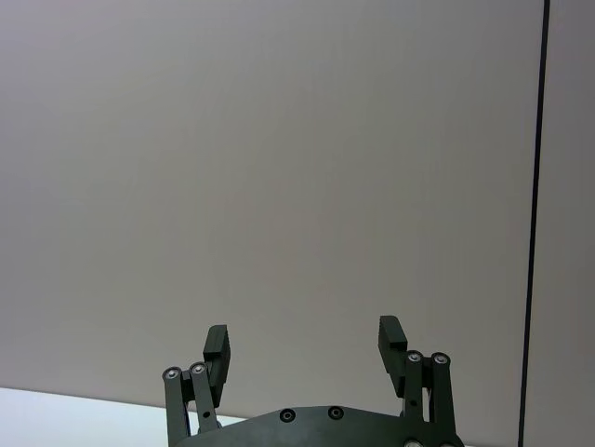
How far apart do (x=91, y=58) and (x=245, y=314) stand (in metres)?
0.323

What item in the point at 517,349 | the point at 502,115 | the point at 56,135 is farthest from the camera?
the point at 56,135

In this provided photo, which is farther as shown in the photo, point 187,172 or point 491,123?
point 187,172

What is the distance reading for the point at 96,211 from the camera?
43.0 cm

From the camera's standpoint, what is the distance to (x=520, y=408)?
13.44 inches

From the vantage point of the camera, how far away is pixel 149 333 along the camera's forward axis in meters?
0.445

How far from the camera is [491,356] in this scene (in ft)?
1.113

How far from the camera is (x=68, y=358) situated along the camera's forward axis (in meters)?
0.491

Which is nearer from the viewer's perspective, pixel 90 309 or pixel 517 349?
pixel 517 349

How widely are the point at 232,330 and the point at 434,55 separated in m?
0.338

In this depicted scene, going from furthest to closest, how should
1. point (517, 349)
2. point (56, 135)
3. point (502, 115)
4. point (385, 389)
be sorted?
point (56, 135) > point (385, 389) > point (517, 349) > point (502, 115)

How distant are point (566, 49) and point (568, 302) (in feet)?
0.674

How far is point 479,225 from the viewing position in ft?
1.051

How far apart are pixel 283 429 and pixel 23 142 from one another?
1.615ft

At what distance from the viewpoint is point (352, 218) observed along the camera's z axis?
0.350 meters

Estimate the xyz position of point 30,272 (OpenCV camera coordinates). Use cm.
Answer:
(-34.9, 6.4, 47.6)

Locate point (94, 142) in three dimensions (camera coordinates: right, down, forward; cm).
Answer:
(-22.8, -9.1, 41.1)

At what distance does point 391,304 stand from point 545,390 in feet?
0.510

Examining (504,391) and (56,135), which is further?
(56,135)

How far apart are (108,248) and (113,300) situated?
6.7cm

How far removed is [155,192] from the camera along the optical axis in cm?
40.3

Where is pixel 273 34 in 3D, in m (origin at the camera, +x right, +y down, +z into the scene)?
(-0.021, -0.174, 0.337)

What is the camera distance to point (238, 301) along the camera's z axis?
402mm
